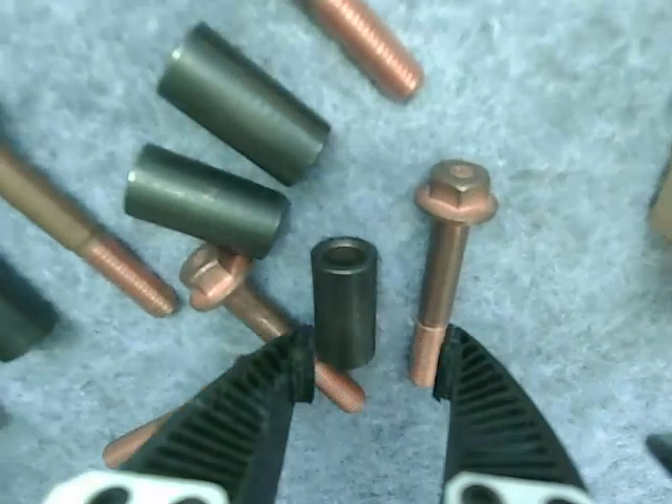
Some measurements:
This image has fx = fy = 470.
Tell me which of the short dark cylindrical metal sleeve seen at (344, 301) and the longer dark sleeve seen at (244, 103) is more distant from the lens.
the short dark cylindrical metal sleeve
is the longer dark sleeve seen at (244, 103) over 3 cm wide
nope
Determine the distance from the copper-coloured flanged hex-head bolt seen at (446, 268) to the short dark cylindrical metal sleeve seen at (344, 301). In cm, please.
approximately 3 cm
